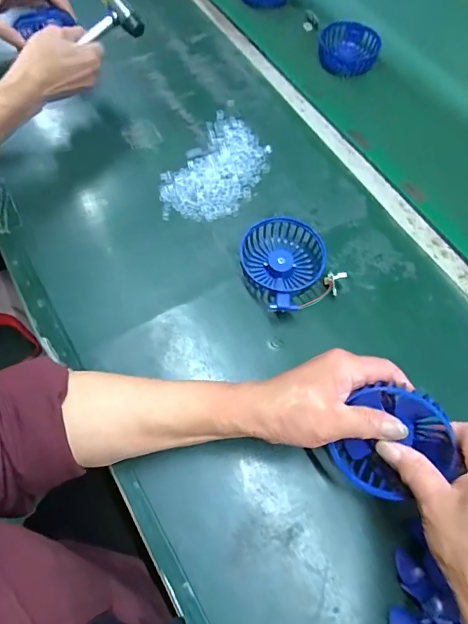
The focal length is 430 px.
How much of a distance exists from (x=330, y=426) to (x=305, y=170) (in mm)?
350

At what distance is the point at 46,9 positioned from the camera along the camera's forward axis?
0.60 meters

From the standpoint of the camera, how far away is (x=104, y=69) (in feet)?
2.01

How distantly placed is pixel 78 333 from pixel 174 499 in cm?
19.0

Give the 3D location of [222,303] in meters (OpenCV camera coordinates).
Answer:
(-0.012, -0.009, 0.465)

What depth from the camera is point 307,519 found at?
0.37 meters

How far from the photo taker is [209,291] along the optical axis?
47.1cm

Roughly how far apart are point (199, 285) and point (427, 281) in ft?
0.83

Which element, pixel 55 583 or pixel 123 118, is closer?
pixel 55 583

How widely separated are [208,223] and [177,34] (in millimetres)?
344

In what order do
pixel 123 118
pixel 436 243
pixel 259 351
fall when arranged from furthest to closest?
pixel 123 118
pixel 436 243
pixel 259 351

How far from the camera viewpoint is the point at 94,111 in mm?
598

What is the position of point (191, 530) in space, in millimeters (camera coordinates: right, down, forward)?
(-37, 188, 367)

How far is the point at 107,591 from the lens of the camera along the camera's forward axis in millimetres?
291

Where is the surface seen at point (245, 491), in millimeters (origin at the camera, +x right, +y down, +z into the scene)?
(11, 160, 380)

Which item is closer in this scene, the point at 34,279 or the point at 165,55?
the point at 34,279

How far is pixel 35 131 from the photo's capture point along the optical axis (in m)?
0.56

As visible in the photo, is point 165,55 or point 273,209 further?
point 165,55

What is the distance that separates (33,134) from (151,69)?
19.5 cm

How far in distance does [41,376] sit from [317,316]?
280mm

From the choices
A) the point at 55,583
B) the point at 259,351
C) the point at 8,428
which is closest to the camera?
the point at 55,583

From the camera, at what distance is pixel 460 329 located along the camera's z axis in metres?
0.45

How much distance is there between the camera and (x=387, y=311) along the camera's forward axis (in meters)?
0.47
